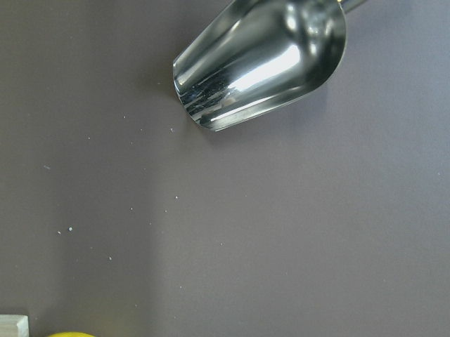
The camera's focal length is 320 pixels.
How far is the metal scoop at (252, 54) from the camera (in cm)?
26.2
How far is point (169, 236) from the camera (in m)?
0.308
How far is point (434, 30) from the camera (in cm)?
30.4
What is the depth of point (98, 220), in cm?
30.4
